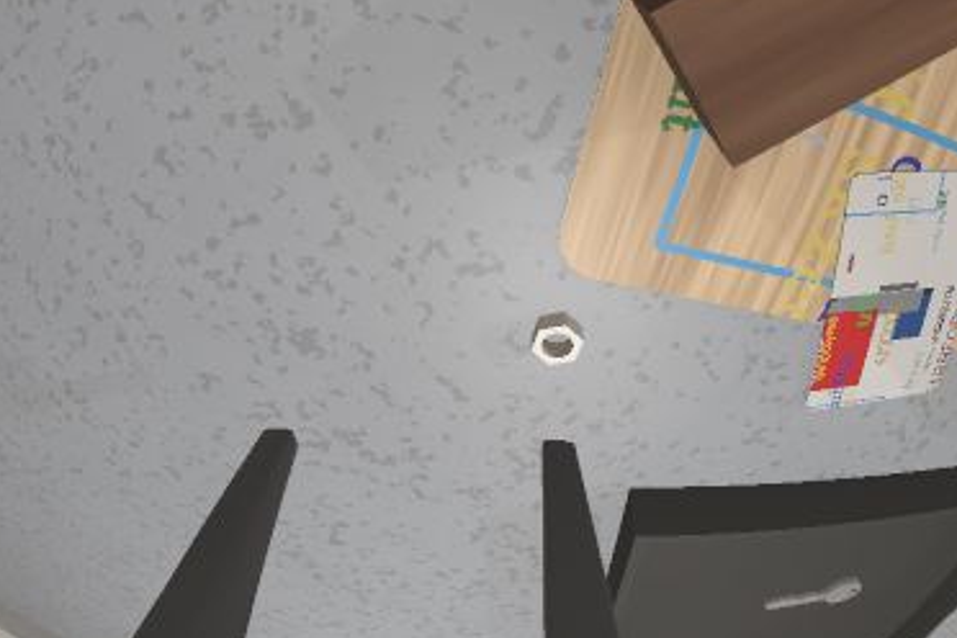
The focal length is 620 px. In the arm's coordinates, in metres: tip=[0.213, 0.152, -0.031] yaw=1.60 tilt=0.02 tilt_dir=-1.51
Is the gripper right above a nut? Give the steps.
Nut: pixel (556, 348)
Spot straight below the gripper: (447, 296)
Gap right in the image ≈ 0.031 m
Gap up in the image ≈ -0.016 m
Image right, in the arm's axes = (cos(yaw), sin(yaw)) = (cos(1.60), sin(1.60)) = (-0.029, 1.000)
Image up, in the arm's axes = (-sin(yaw), cos(yaw)) = (-1.000, -0.029)
Move = gap right × image right + gap up × image up = 0.031 × (-0.029, 1.000) + (-0.016) × (-1.000, -0.029) = (0.015, 0.031) m
Goal = tip + move = (0.213, 0.152) + (0.015, 0.031) = (0.228, 0.183) m
Length of the move = √(0.015² + 0.031²) = 0.034 m
Lined up (within 0.02 m)? 0.034 ≥ 0.02, so no
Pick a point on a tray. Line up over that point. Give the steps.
Tray: pixel (726, 587)
Spot straight below the gripper: (447, 296)
Gap right in the image ≈ 0.113 m
Gap up in the image ≈ -0.161 m
Image right, in the arm's axes = (cos(yaw), sin(yaw)) = (cos(1.60), sin(1.60)) = (-0.029, 1.000)
Image up, in the arm's axes = (-sin(yaw), cos(yaw)) = (-1.000, -0.029)
Move = gap right × image right + gap up × image up = 0.113 × (-0.029, 1.000) + (-0.161) × (-1.000, -0.029) = (0.158, 0.118) m
Goal = tip + move = (0.213, 0.152) + (0.158, 0.118) = (0.371, 0.270) m
Length of the move = √(0.158² + 0.118²) = 0.197 m
Lined up to begin with (within 0.02 m)? 0.197 ≥ 0.02, so no
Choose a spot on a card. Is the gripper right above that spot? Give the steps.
Card: pixel (901, 281)
Spot straight below the gripper: (447, 296)
Gap right in the image ≈ 0.134 m
Gap up in the image ≈ 0.007 m
Image right, in the arm's axes = (cos(yaw), sin(yaw)) = (cos(1.60), sin(1.60)) = (-0.029, 1.000)
Image up, in the arm's axes = (-sin(yaw), cos(yaw)) = (-1.000, -0.029)
Move = gap right × image right + gap up × image up = 0.134 × (-0.029, 1.000) + 0.007 × (-1.000, -0.029) = (-0.011, 0.134) m
Goal = tip + move = (0.213, 0.152) + (-0.011, 0.134) = (0.202, 0.286) m
Length of the move = √((-0.011)² + 0.134²) = 0.134 m
Lined up (within 0.02 m)? 0.134 ≥ 0.02, so no
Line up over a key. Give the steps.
Key: pixel (827, 595)
Spot straight below the gripper: (447, 296)
Gap right in the image ≈ 0.171 m
Gap up in the image ≈ -0.177 m
Image right, in the arm's axes = (cos(yaw), sin(yaw)) = (cos(1.60), sin(1.60)) = (-0.029, 1.000)
Image up, in the arm's axes = (-sin(yaw), cos(yaw)) = (-1.000, -0.029)
Move = gap right × image right + gap up × image up = 0.171 × (-0.029, 1.000) + (-0.177) × (-1.000, -0.029) = (0.172, 0.176) m
Goal = tip + move = (0.213, 0.152) + (0.172, 0.176) = (0.385, 0.328) m
Length of the move = √(0.172² + 0.176²) = 0.246 m
Lined up to begin with (within 0.02 m)? 0.246 ≥ 0.02, so no
